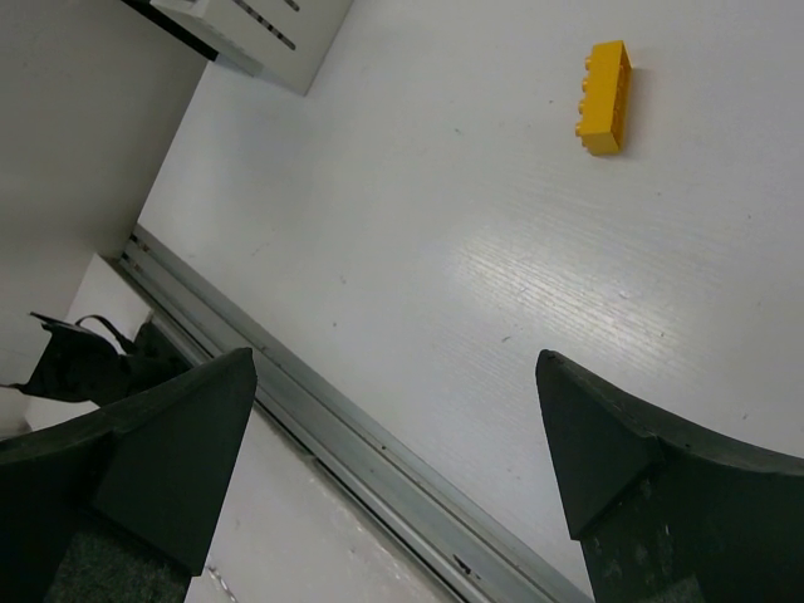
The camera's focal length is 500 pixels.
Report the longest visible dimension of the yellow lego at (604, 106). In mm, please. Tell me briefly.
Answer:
Along its longest axis, the yellow lego at (604, 106) measures 71 mm.
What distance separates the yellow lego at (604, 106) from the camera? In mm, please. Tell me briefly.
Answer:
The yellow lego at (604, 106) is at a depth of 308 mm.
